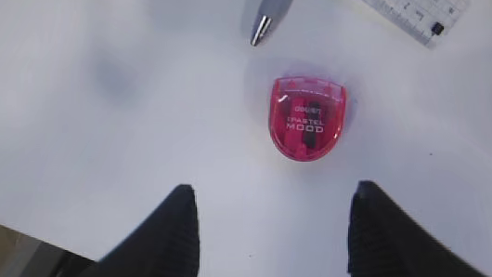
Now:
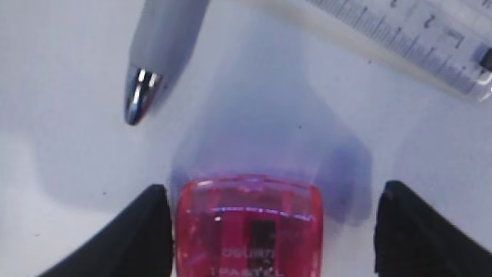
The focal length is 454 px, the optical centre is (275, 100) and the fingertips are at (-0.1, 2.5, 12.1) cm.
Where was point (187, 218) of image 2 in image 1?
[276, 94]
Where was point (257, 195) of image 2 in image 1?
[312, 85]
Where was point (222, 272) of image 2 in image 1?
[292, 120]
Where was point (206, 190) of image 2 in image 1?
[286, 81]
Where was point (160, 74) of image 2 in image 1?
[271, 20]
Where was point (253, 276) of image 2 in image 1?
[308, 123]
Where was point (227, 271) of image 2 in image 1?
[295, 119]
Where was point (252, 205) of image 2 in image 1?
[310, 90]
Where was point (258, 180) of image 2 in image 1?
[313, 78]
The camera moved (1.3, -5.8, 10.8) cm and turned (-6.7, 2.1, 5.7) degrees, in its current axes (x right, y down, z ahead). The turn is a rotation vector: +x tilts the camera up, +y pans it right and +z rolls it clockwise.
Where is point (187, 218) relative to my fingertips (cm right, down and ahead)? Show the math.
Match in image 1: (276, 94)
Lens distortion: small
Corrected for the turn = (276, 94) rotated by (6.7, -2.1, -5.7) degrees = (256, 41)
Disparity in y = 41 − 218 = -177 px
Pixels from centre = 41 − 100 = -59 px
Depth = (focal length × move down − pixels from centre × move ahead) / disparity = (454 × (-5.8) − (-59) × 10.8) / (-177) = (-2633.2 − (-637.2)) / (-177) = -1996 / (-177) = 11.3 cm
Right of the camera = (x − centre x) × depth / focal length = (187 − 275) × 11.3 / 454 = -2.2 cm
Down from the camera = (y − centre y) × depth / focal length = (218 − 100) × 11.3 / 454 = 2.9 cm
From the fingertips = (right, down, depth) − fingertips = (-2.2, 2.9, 11.3) − (-0.1, 2.5, 12.1) = (-2.1, 0.4, -0.8) cm
Is that point where the fingertips would close? maybe
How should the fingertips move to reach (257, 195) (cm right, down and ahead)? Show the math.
Match in image 1: (312, 85)
Lens distortion: small
Corrected for the turn = (312, 85) rotated by (6.7, -2.1, -5.7) degrees = (291, 29)
Disparity in y = 29 − 195 = -166 px
Pixels from centre = 29 − 100 = -71 px
Depth = (focal length × move down − pixels from centre × move ahead) / disparity = (454 × (-5.8) − (-71) × 10.8) / (-166) = (-2633.2 − (-766.8)) / (-166) = -1866.4 / (-166) = 11.2 cm
Right of the camera = (x − centre x) × depth / focal length = (257 − 275) × 11.2 / 454 = -0.4 cm
Down from the camera = (y − centre y) × depth / focal length = (195 − 100) × 11.2 / 454 = 2.3 cm
From the fingertips = (right, down, depth) − fingertips = (-0.4, 2.3, 11.2) − (-0.1, 2.5, 12.1) = (-0.3, -0.2, -0.9) cm
Is that point where the fingertips would close? yes
